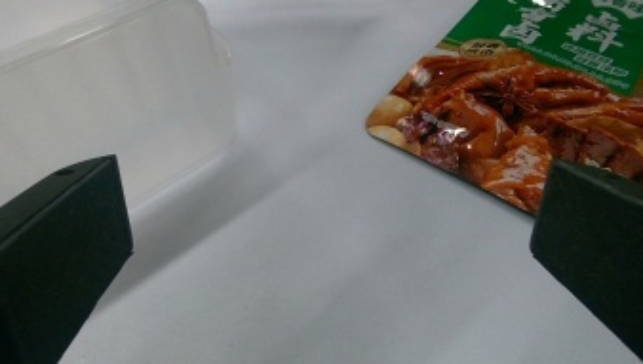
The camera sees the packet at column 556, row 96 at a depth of 21.9 centimeters.
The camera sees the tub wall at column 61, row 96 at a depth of 13.0 centimeters.
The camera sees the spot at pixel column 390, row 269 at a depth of 17.4 centimeters.
